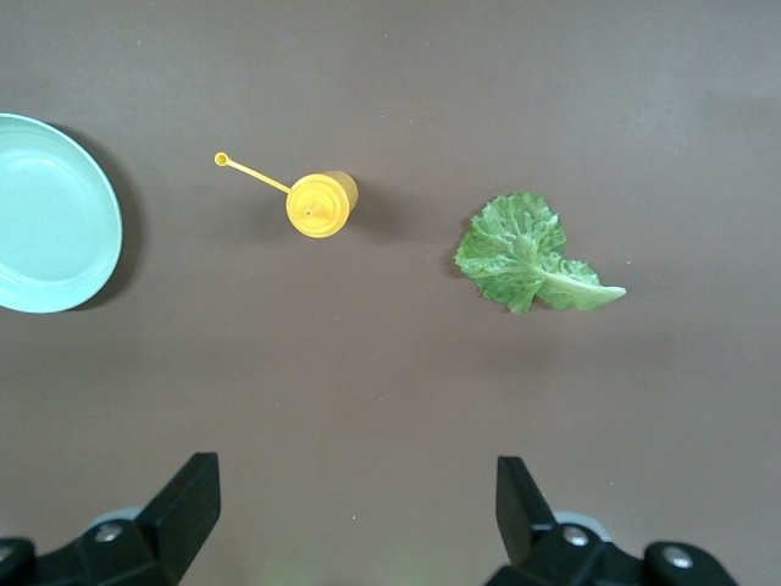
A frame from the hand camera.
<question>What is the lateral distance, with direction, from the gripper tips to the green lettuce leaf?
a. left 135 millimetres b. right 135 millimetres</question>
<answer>b</answer>
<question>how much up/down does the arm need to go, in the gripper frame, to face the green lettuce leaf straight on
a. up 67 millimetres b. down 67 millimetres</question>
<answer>a</answer>
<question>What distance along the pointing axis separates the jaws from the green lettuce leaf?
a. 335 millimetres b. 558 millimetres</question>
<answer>a</answer>
